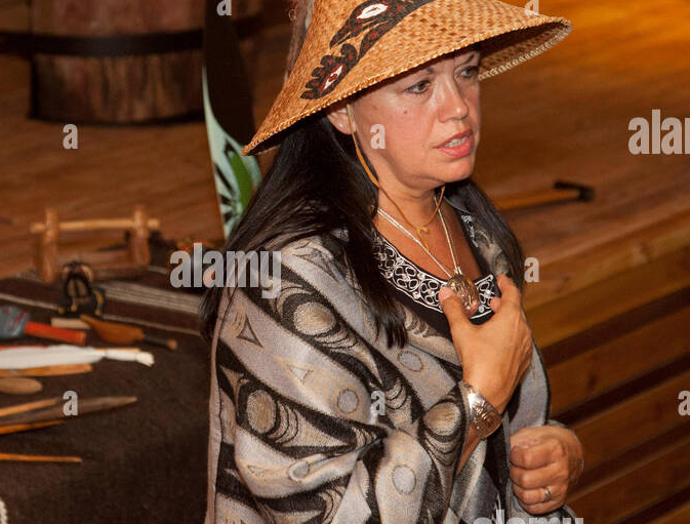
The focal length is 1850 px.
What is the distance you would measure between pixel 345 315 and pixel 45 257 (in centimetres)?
189

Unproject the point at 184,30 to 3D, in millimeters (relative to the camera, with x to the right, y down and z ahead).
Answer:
(-481, -693, 5539)

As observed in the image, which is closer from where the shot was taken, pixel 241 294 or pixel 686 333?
pixel 241 294

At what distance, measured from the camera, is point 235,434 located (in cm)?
202

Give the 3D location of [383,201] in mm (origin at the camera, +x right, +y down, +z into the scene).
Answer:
(44, -69, 2137)

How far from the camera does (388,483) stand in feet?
6.54

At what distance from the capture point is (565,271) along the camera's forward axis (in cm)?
409

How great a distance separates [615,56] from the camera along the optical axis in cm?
628

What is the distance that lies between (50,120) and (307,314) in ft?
12.0

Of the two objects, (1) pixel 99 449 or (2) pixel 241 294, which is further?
(1) pixel 99 449

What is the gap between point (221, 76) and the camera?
336 cm

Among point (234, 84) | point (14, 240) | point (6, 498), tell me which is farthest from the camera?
point (14, 240)

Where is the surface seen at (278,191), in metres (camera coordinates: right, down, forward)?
(-0.08, -0.08, 2.12)

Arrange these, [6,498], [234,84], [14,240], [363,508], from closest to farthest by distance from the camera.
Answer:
[363,508], [6,498], [234,84], [14,240]

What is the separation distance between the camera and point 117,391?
10.7ft

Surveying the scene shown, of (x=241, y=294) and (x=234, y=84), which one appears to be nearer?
(x=241, y=294)

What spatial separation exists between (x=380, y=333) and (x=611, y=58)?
4.36 meters

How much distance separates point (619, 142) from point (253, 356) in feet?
11.2

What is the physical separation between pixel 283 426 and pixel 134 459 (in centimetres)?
110

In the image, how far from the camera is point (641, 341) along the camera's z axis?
4418 mm

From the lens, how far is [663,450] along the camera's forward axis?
179 inches

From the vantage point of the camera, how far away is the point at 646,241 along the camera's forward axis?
4.32 metres

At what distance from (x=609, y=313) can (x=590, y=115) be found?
143cm
